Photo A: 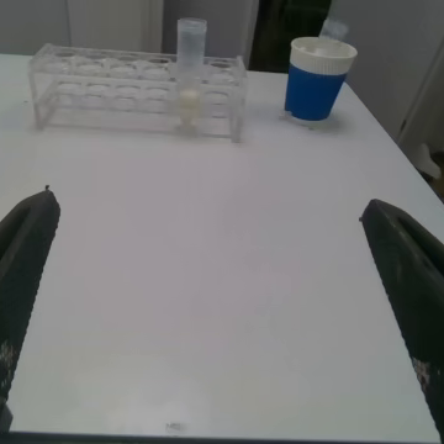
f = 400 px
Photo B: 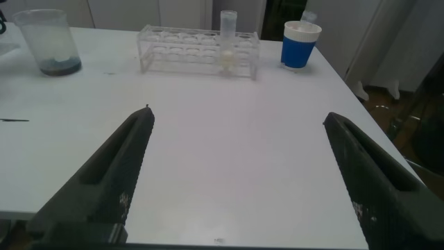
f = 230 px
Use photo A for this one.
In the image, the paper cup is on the right.
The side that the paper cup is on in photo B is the right.
